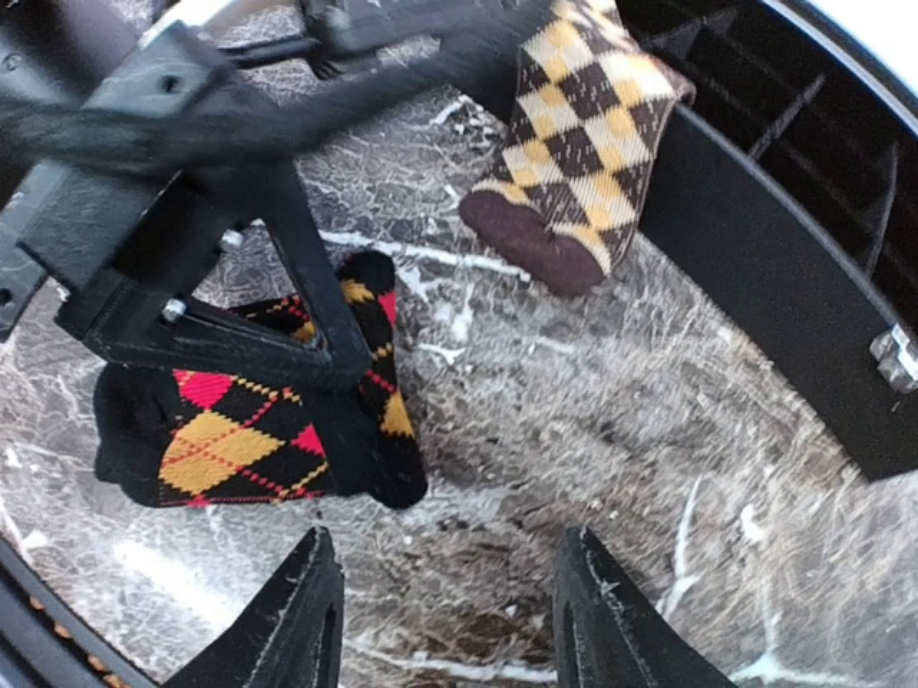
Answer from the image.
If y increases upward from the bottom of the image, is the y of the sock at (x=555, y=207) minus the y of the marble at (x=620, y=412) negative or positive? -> positive
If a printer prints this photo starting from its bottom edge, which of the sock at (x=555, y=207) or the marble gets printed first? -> the marble
